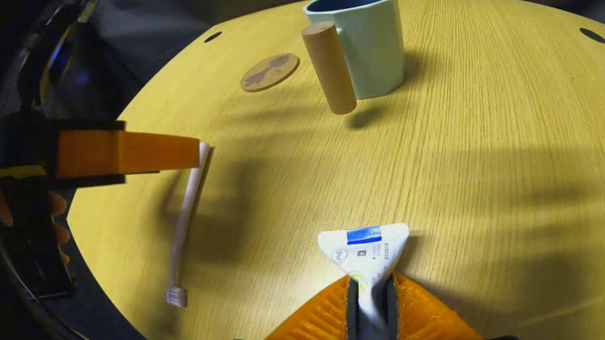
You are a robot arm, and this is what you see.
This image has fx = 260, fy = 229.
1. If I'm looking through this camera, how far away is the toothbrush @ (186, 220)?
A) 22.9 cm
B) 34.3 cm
A
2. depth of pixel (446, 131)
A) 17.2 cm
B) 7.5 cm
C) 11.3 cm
A
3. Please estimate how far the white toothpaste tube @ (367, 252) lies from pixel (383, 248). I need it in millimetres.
10 mm
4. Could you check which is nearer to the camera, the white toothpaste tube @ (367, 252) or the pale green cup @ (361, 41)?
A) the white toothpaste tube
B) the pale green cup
A
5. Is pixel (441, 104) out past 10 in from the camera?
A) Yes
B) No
B
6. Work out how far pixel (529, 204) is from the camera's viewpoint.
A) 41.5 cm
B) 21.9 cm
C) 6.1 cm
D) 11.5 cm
D
